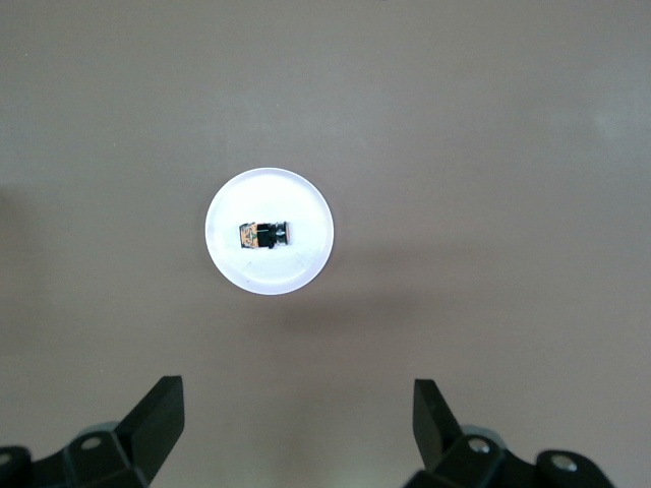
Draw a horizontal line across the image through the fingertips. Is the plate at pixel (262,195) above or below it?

above

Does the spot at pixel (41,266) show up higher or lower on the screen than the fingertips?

higher

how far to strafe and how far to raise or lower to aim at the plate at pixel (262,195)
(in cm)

left: 8.1 centimetres / up: 8.4 centimetres

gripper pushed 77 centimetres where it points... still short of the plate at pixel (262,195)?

no

